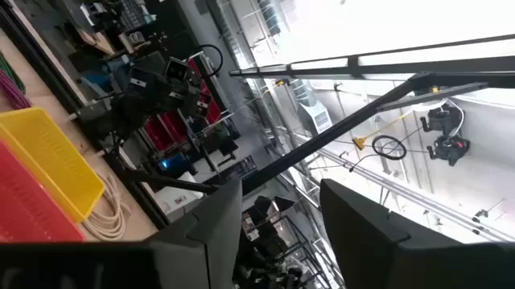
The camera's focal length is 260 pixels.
How far left or right should I steer the arm to line up with the yellow basket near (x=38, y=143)? [mm] Answer: left by 339 millimetres
For this image, determine the depth of the yellow basket. [mm] Answer: ~381 millimetres
